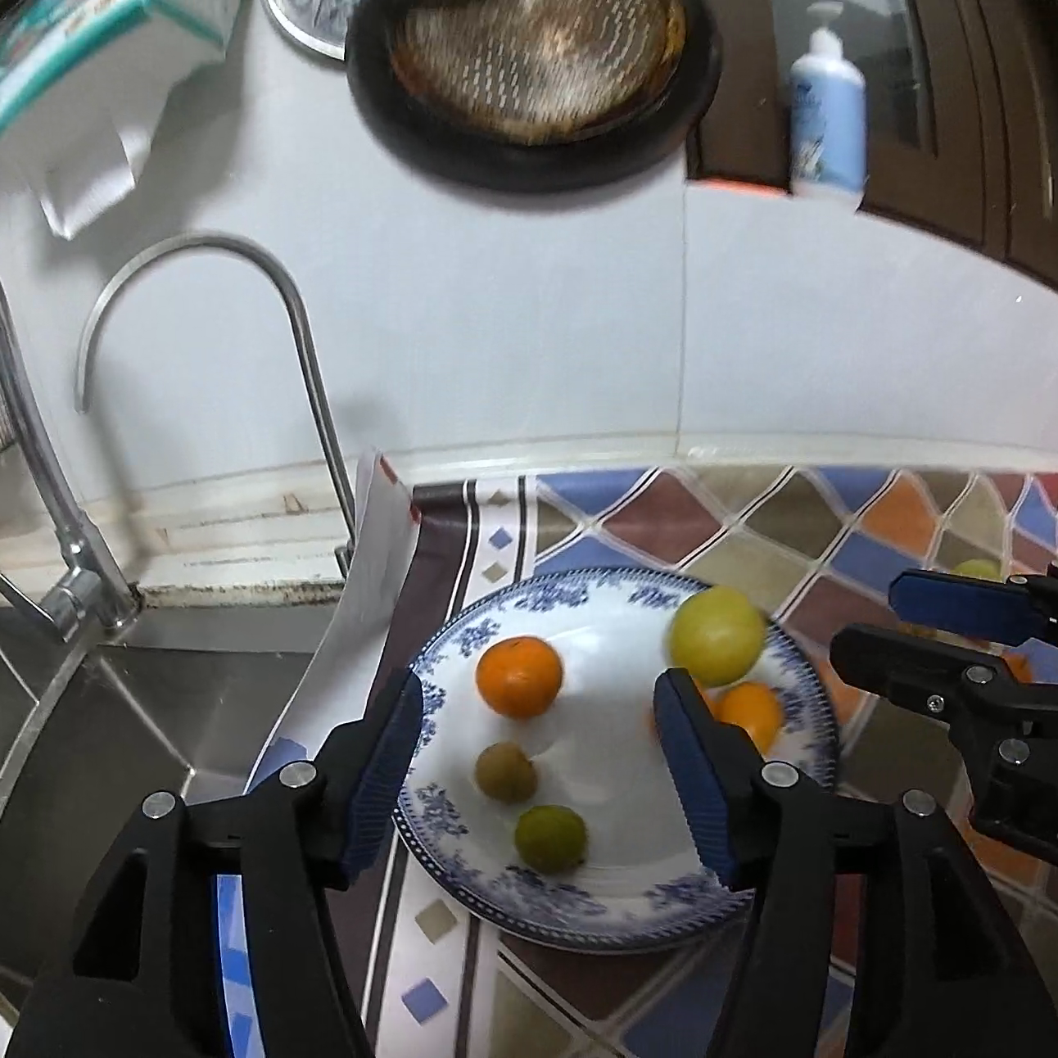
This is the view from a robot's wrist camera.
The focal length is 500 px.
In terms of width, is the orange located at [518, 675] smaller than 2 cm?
nope
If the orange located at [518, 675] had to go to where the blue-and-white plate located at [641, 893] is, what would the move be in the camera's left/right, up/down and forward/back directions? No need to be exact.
right: 5 cm / down: 8 cm / back: 7 cm
